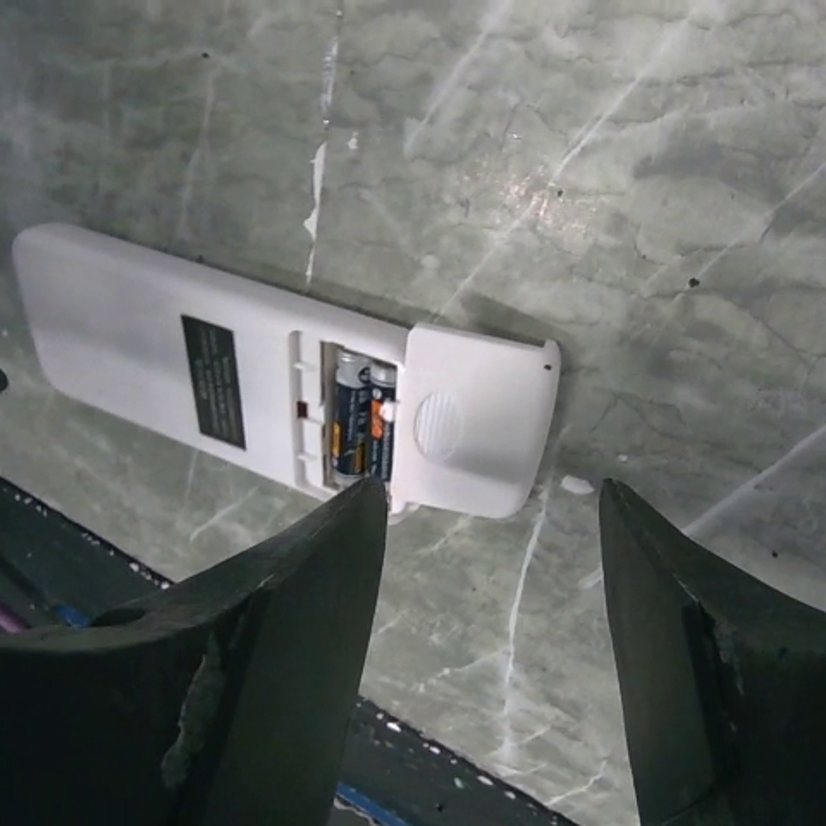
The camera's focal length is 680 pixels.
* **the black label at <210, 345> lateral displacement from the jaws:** left by 7.3 centimeters
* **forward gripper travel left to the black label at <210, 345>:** 4.2 centimeters
